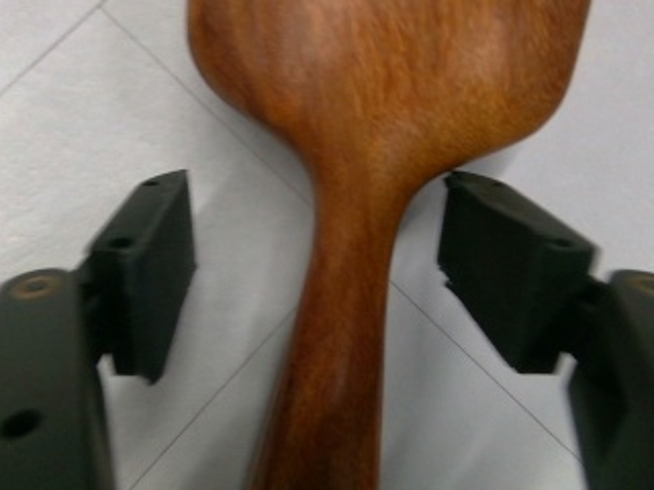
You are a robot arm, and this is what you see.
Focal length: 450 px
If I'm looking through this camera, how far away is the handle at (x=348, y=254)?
8.6 cm
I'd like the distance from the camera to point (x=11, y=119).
10.7 cm
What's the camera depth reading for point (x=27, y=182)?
10.7 cm
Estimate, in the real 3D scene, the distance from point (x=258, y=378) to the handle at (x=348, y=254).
4.8 cm
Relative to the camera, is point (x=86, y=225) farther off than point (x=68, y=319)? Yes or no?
Yes
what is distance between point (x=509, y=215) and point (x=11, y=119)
12.0 cm
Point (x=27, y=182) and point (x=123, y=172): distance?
2.4 cm
